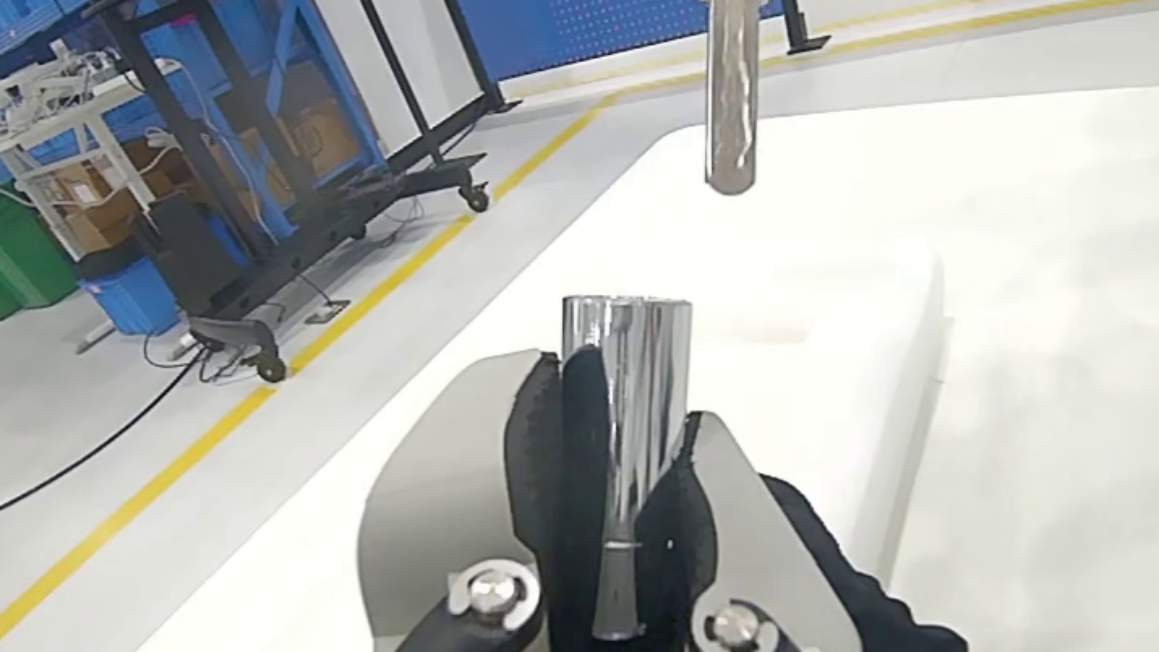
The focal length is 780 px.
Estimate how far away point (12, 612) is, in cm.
157.9
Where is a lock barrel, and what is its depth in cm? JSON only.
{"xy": [629, 344], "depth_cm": 11.4}
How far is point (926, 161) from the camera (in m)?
0.522
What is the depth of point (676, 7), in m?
3.101
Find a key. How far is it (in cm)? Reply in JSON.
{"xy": [731, 51], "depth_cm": 11.0}
